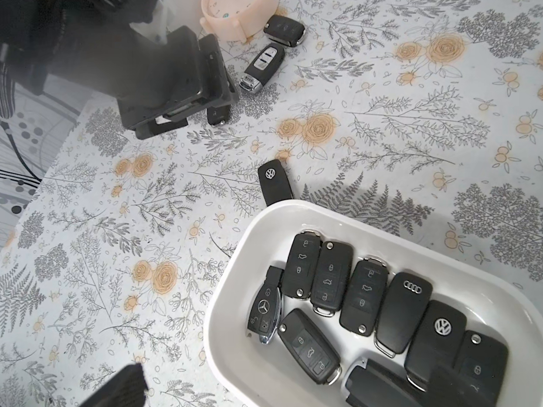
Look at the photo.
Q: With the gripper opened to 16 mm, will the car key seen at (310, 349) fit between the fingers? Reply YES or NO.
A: NO.
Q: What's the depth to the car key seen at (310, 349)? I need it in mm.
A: 275 mm.
